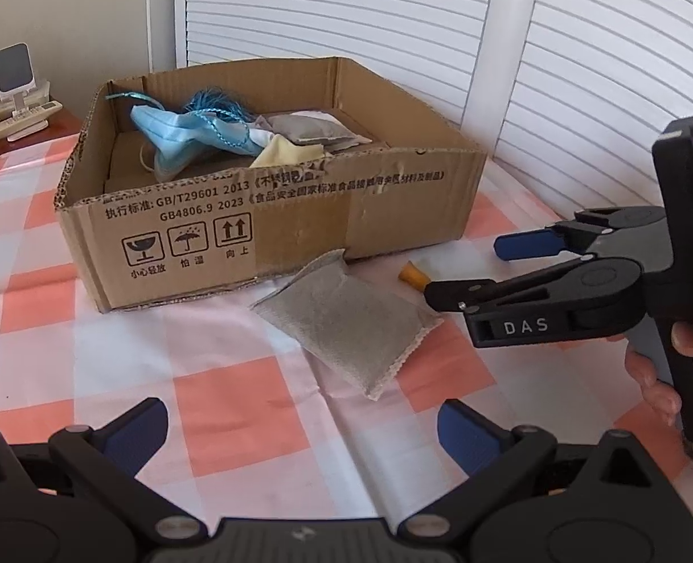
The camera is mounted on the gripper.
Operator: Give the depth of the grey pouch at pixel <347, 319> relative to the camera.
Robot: The range from the camera to the grey pouch at pixel <347, 319> is 8.5 in.
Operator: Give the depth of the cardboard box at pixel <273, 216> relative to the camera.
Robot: The range from the camera to the cardboard box at pixel <273, 216> is 8.8 in.
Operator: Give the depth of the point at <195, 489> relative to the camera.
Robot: The range from the camera to the point at <195, 489> is 6.4 in.
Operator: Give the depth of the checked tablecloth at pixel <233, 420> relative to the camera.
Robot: The range from the camera to the checked tablecloth at pixel <233, 420> is 7.5 in.
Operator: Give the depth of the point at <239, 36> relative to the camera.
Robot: The range from the camera to the point at <239, 36> is 28.5 in.
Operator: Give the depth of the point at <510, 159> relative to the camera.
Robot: The range from the camera to the point at <510, 159> is 18.5 in.
